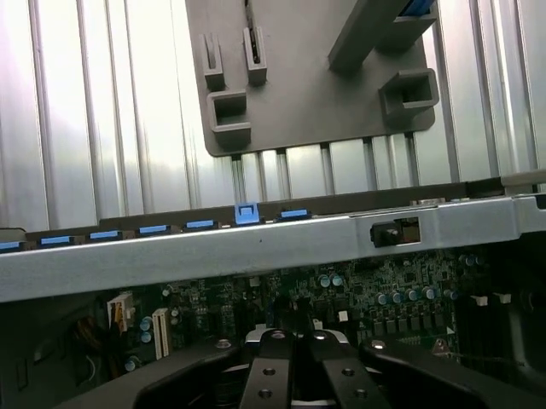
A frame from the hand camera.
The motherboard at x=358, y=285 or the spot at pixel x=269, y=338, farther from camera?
motherboard at x=358, y=285
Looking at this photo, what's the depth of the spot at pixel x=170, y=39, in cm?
30
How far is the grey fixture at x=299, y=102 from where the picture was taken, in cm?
30
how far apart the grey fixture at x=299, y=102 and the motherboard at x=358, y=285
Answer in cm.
17
